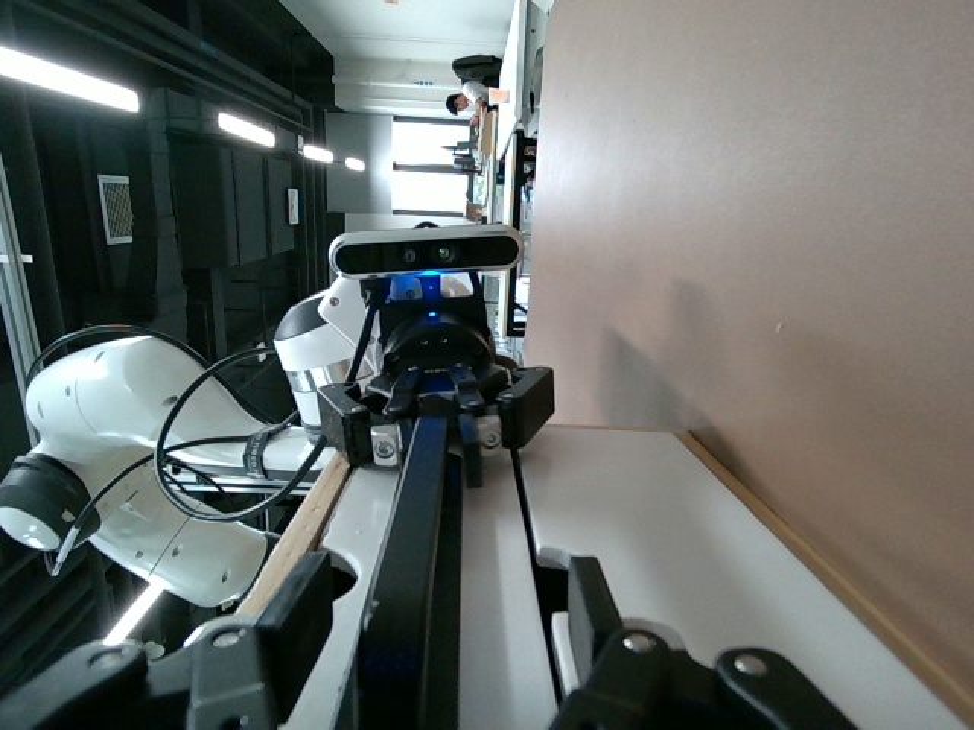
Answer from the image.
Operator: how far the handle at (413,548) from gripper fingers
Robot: About 0.7 in
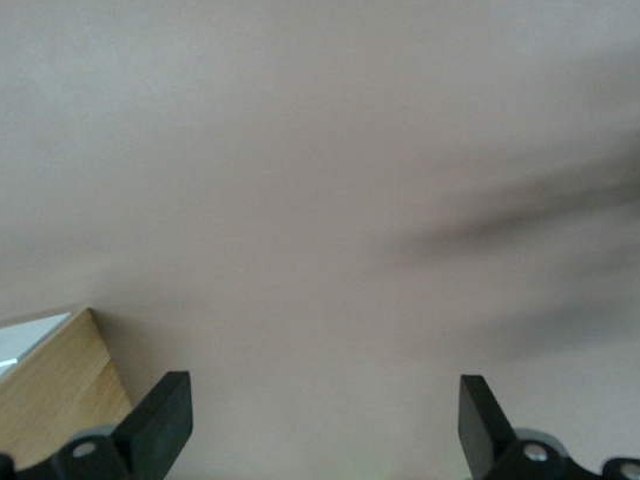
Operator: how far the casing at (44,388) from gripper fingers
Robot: About 16.9 in
